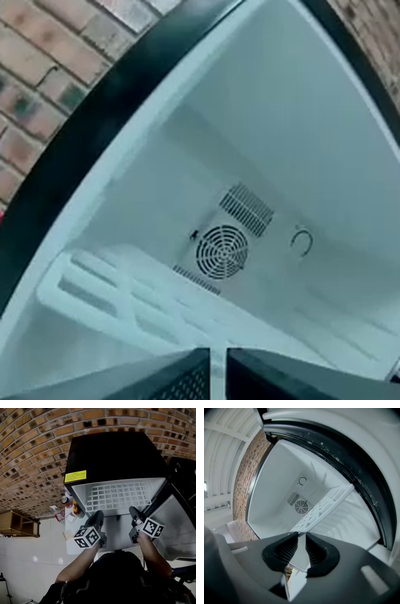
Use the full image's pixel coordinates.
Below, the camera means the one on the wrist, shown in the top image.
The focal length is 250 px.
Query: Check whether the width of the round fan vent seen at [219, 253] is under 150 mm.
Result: yes
